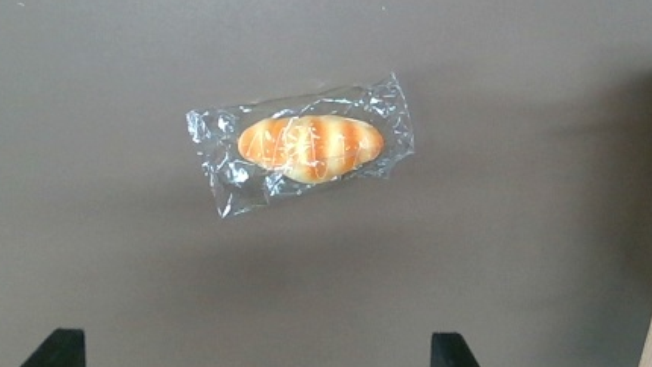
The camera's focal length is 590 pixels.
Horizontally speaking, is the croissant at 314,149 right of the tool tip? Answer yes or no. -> yes
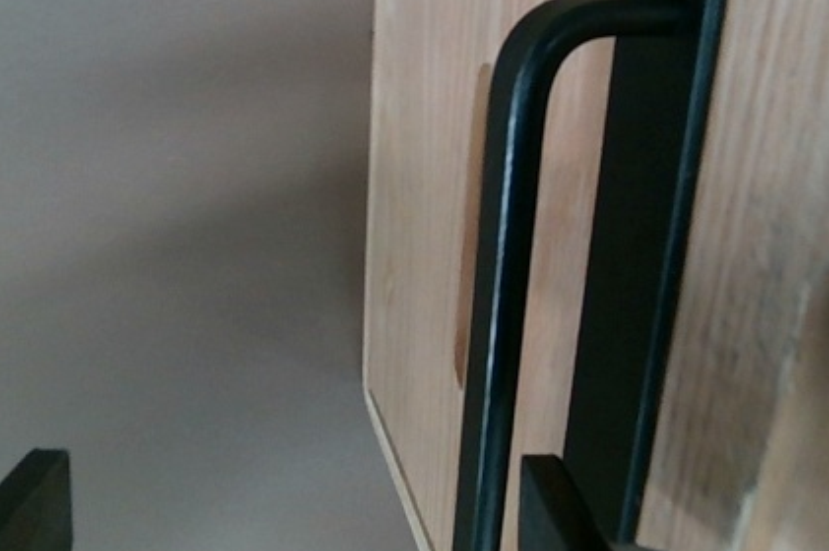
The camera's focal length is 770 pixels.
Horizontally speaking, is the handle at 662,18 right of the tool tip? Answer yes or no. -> yes
